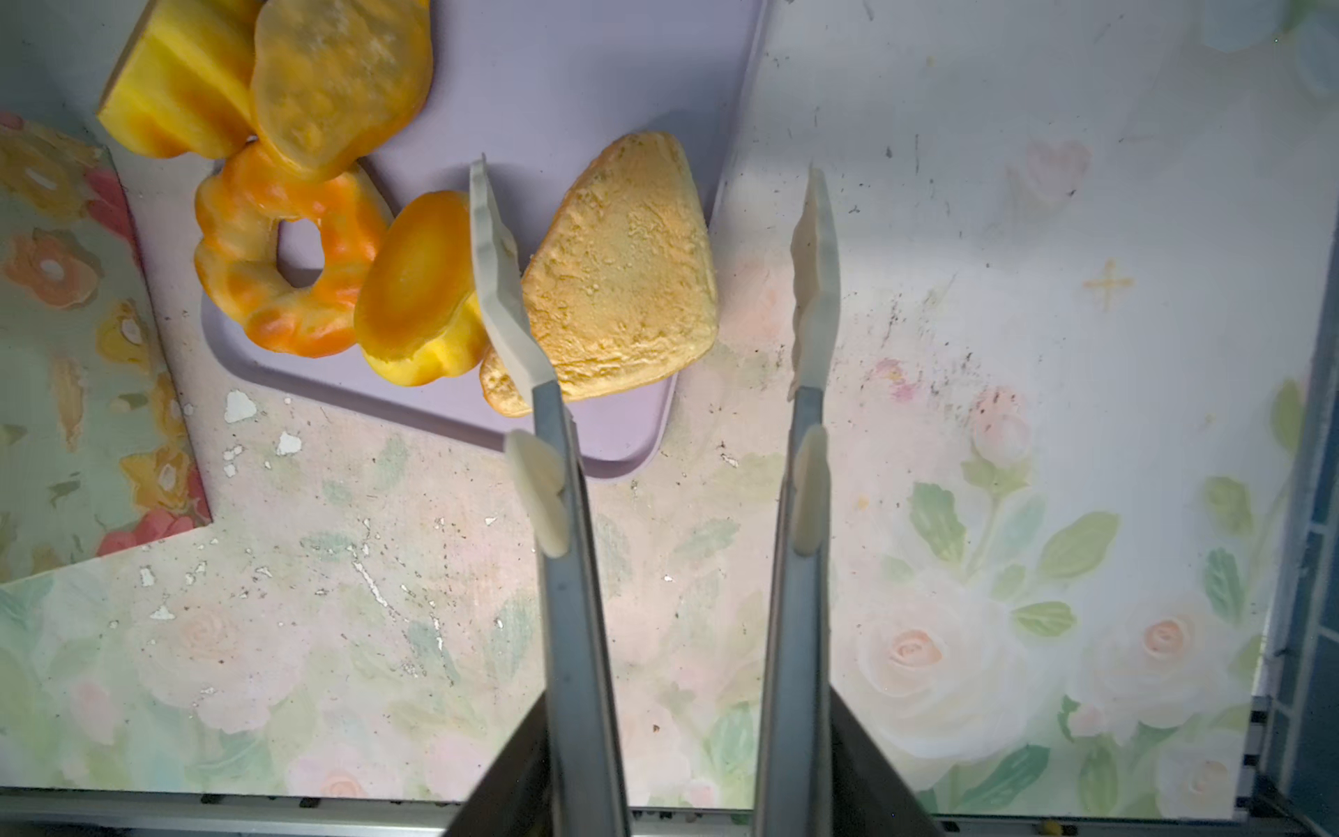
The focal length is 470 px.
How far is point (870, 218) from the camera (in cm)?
26.1
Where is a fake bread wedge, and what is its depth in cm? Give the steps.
Location: (621, 277)
Edge pixels: (589, 166), (646, 383)
Apparent span = √((646 - 589)² + (383 - 166)²) = 224 px
Real span ≈ 10.0 cm
Depth = focal length · real span / apparent span = 470 · 10.0 / 224 = 21.0 cm
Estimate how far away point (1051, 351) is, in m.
0.27
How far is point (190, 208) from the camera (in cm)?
26.8
